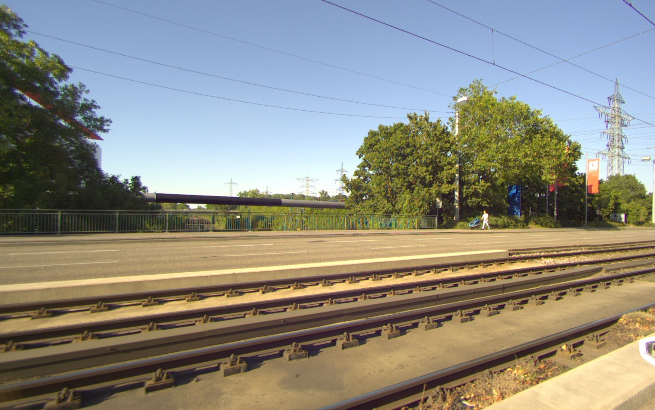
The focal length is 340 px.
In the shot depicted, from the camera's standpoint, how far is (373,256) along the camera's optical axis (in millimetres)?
11057

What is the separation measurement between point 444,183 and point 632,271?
77.3 feet

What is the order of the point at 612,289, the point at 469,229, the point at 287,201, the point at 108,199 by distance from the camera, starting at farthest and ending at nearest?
the point at 287,201 > the point at 469,229 > the point at 108,199 > the point at 612,289

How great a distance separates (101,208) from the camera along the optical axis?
20297mm

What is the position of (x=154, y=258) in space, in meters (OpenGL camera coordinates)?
(-5.34, -1.48, -10.20)

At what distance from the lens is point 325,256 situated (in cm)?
1105

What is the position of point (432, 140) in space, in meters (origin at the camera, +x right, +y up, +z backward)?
(10.34, 6.46, -33.89)

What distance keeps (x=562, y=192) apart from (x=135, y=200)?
5614 centimetres

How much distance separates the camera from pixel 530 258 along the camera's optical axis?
11832 mm

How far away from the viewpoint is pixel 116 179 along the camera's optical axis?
2350 centimetres

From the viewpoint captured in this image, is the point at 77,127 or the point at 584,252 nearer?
the point at 584,252

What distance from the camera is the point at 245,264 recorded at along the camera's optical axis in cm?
913

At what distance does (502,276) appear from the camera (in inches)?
340

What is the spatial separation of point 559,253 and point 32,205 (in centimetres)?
2478

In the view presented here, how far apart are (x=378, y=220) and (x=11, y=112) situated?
26.4 metres

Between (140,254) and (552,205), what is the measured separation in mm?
55241

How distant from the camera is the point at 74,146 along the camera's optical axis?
852 inches

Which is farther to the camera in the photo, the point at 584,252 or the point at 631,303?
the point at 584,252

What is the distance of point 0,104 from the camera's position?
723 inches

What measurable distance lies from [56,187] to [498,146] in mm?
35004

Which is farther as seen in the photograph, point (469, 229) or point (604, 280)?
point (469, 229)

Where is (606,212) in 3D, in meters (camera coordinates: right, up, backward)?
(43.88, -0.76, -53.26)

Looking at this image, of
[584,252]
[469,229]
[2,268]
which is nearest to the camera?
[2,268]
